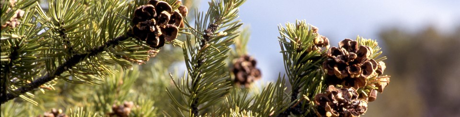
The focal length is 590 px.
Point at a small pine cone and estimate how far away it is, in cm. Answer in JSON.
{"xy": [351, 65], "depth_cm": 49.2}
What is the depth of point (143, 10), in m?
0.451
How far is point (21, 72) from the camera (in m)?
0.489
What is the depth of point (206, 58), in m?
0.497
